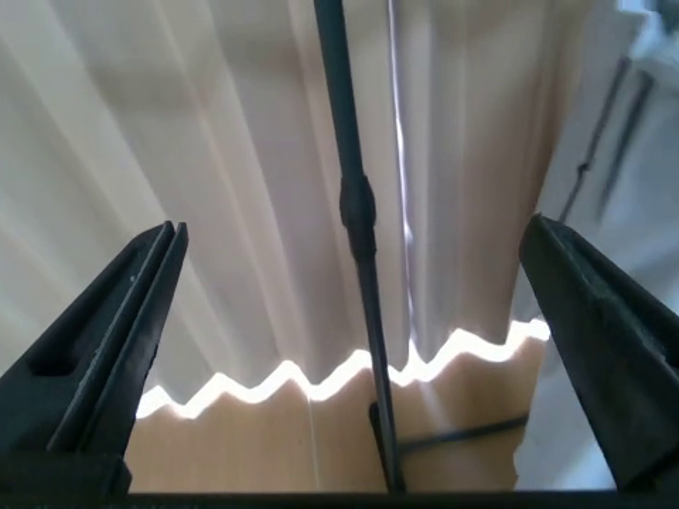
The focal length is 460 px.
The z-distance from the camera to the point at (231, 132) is 26 in.
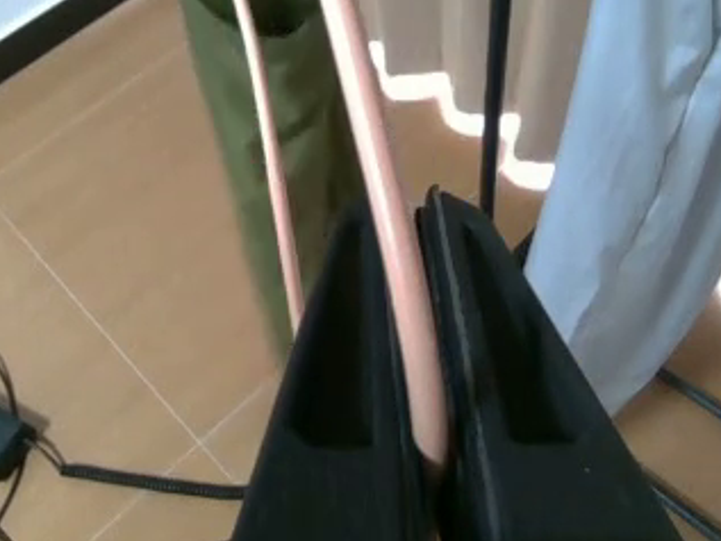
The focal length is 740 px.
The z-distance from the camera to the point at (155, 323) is 52 in.
